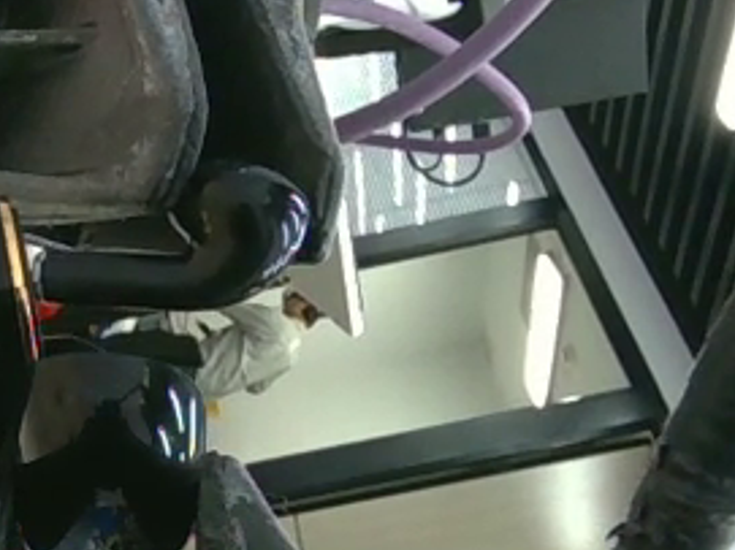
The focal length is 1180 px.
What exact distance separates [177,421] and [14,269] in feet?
0.081

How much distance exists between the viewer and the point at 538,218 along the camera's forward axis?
523.7cm

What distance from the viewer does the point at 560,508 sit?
15.430 feet

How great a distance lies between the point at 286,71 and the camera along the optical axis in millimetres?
154

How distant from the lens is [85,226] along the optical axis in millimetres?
153

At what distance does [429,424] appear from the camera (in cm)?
480.4

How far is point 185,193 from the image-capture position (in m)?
0.135

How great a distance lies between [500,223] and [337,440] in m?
1.218

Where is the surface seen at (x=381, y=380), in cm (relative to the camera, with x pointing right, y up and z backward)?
(3.2, -43.5, -489.6)

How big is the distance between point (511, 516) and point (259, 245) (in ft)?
15.369

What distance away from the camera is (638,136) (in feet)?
16.505

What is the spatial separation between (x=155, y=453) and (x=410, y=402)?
4.766 meters

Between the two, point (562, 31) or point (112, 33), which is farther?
point (562, 31)

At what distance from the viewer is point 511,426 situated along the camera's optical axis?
483.0cm

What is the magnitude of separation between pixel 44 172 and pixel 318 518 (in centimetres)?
460.6

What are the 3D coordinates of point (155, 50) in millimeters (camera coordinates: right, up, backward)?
(-26, 27, -140)

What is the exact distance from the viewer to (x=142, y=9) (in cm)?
14.4

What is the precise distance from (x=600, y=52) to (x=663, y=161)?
3975 mm

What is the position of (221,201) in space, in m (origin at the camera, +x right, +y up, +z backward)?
(-0.017, 0.008, -0.132)
